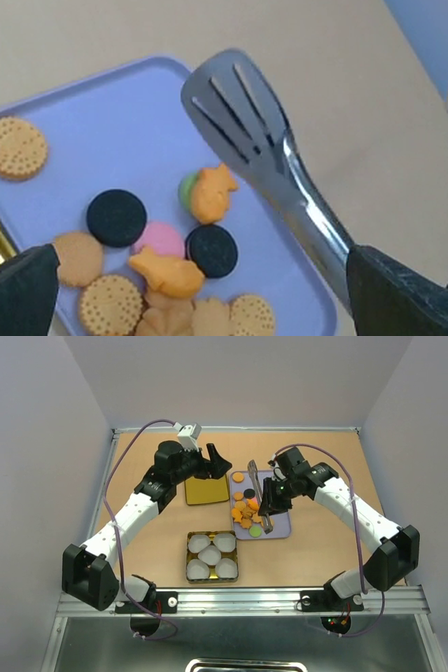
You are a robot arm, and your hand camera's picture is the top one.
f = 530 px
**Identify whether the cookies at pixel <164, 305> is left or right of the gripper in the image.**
left

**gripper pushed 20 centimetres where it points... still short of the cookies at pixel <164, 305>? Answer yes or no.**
no

